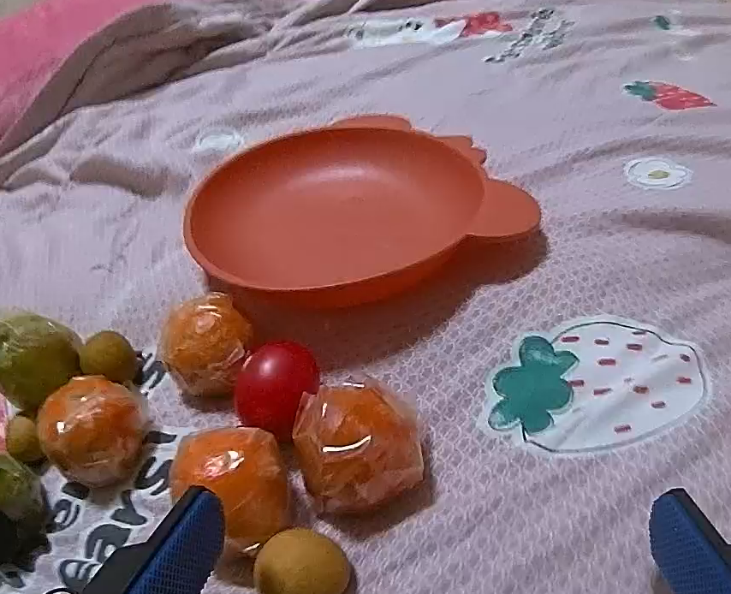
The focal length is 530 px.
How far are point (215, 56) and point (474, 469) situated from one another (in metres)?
0.49

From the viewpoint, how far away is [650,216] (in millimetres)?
201

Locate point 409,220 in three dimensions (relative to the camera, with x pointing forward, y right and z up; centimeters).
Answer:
(23.7, 2.0, 3.5)

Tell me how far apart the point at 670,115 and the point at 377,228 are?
0.21 metres

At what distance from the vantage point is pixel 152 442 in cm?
18.2

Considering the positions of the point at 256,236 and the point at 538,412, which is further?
the point at 256,236

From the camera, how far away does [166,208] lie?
29.2 centimetres

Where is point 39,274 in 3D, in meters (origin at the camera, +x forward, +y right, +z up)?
(0.259, -0.187, 0.017)

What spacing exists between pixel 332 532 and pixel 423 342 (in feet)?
0.24

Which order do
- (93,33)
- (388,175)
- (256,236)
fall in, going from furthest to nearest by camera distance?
(93,33) → (388,175) → (256,236)

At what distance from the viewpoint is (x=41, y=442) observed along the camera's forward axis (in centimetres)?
16.4

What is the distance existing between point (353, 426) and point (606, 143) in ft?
0.71

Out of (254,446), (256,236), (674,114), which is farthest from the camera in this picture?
(674,114)

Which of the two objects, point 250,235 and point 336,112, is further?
point 336,112

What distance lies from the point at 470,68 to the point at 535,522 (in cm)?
35.5

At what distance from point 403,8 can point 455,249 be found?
539 mm

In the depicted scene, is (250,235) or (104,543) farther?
(250,235)

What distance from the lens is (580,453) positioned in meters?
0.14

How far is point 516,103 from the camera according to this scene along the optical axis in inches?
12.67

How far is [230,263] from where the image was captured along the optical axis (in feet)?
0.75

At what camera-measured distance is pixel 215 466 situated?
138 millimetres

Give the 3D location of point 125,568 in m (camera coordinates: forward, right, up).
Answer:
(0.076, -0.044, -0.045)

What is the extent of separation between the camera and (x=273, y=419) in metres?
0.16
